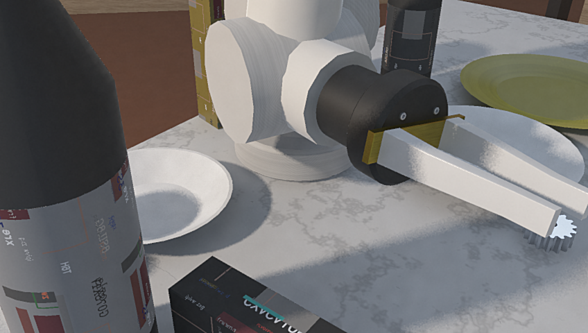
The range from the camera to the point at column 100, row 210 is 9.8 inches.
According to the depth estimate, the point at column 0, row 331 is 14.4 inches from the camera.
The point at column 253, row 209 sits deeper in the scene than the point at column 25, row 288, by 9.0 inches.
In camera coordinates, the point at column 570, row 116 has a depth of 24.9 inches.
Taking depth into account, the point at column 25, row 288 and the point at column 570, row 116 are 23.3 inches apart.
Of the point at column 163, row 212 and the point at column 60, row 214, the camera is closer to the point at column 60, row 214.
